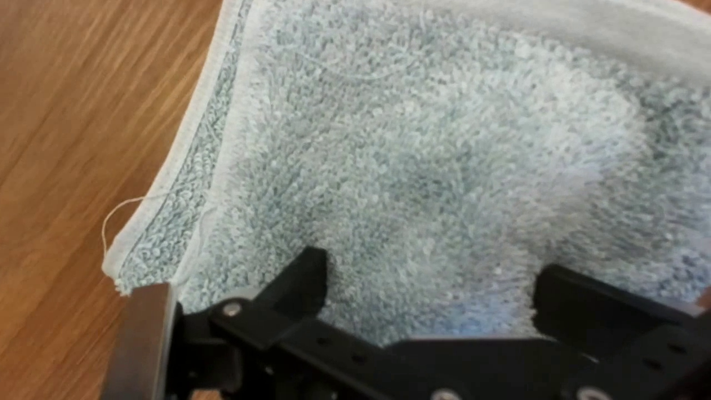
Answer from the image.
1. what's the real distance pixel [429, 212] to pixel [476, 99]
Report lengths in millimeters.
41 mm
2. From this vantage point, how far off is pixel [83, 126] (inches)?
6.5 in
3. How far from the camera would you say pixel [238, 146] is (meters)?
0.152 m
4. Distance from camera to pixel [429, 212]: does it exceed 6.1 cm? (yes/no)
yes
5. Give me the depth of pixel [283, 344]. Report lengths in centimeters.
8.7 cm
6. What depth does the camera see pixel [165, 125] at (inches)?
6.3 in
